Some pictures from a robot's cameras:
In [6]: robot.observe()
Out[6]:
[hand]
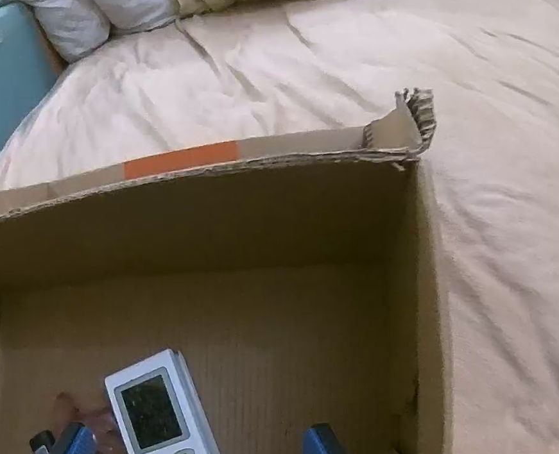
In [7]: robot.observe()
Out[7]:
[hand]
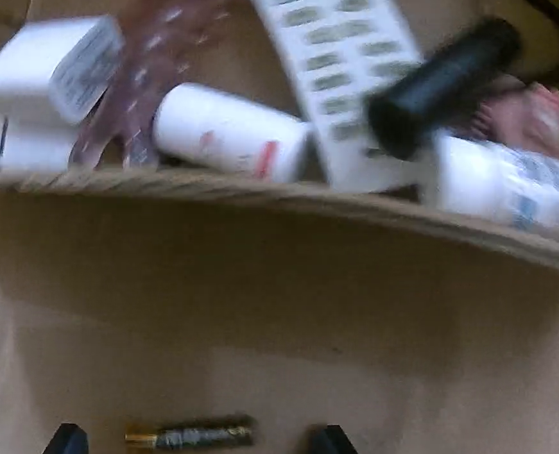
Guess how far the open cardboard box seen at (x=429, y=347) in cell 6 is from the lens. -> 10.9 cm
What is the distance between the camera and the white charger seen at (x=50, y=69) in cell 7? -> 10.3 cm
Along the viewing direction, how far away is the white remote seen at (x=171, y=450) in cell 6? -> 16.6 cm
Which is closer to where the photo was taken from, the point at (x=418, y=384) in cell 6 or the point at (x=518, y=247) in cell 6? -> the point at (x=418, y=384) in cell 6
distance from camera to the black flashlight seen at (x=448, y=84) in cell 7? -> 9.4 cm
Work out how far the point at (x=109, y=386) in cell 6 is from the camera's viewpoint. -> 18.4 cm
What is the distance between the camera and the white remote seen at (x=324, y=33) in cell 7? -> 11.7 cm
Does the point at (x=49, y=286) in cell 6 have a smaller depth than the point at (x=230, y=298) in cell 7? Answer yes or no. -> no
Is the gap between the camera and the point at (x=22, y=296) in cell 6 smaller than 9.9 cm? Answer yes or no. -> no
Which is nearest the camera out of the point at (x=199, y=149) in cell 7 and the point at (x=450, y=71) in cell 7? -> the point at (x=450, y=71) in cell 7
